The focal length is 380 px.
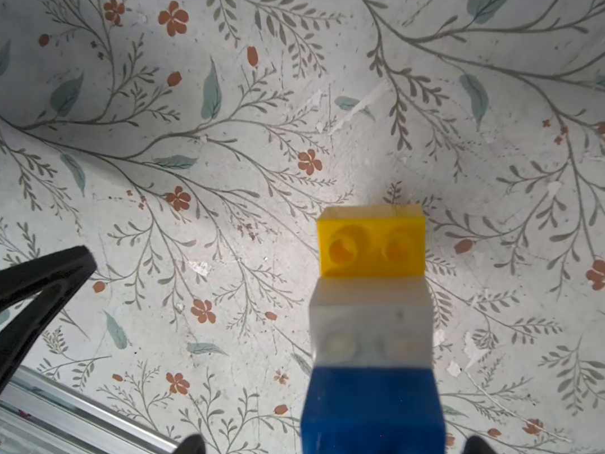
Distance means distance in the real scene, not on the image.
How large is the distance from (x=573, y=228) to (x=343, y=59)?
0.155 m

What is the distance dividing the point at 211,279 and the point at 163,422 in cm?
12.7

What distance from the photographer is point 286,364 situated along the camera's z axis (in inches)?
10.39

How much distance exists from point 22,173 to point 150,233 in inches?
3.69

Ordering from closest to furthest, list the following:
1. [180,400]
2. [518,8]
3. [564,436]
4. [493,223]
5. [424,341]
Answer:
[424,341] < [518,8] < [493,223] < [564,436] < [180,400]

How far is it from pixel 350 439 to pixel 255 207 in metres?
0.174

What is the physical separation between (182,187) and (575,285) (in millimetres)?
244

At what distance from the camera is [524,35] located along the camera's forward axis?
0.183 meters

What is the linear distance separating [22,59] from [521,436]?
389 millimetres

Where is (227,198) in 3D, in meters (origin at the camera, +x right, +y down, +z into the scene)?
(-0.045, -0.016, 0.243)

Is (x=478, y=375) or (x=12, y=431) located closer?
(x=478, y=375)

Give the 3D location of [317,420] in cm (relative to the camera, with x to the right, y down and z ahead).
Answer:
(0.3, 3.9, 8.1)

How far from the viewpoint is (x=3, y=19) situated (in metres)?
0.247

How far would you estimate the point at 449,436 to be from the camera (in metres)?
0.249

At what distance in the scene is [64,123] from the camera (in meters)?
0.255

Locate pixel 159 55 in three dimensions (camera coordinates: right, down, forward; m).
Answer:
(-0.081, -0.092, 0.230)

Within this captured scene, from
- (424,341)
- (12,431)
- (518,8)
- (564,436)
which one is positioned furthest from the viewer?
(12,431)

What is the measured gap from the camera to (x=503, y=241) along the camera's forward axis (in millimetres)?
210

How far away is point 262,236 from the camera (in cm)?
24.4

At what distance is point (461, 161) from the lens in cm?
20.5

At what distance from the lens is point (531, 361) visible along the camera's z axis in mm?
223

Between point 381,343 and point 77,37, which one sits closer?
point 381,343

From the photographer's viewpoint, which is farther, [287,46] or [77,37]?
[77,37]
